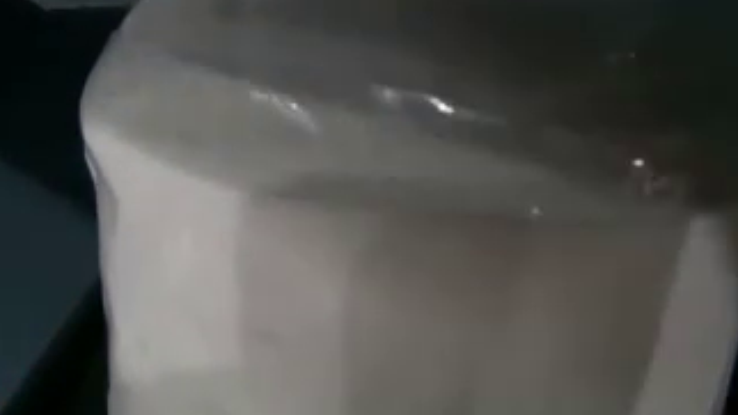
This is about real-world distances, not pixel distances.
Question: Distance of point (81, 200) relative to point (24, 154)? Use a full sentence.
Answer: From point (24, 154) to point (81, 200) it is 4.7 cm.

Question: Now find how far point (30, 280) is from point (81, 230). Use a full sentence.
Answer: The direct distance between point (81, 230) and point (30, 280) works out to 3.9 cm.

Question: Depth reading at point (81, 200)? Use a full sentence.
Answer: The camera is separated from point (81, 200) by 42.8 cm.

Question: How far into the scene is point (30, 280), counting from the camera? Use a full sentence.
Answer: Seen from the camera, point (30, 280) lies at a depth of 40.1 cm.

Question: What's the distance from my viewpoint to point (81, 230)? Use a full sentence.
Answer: The picture puts point (81, 230) at a depth of 42.0 cm.

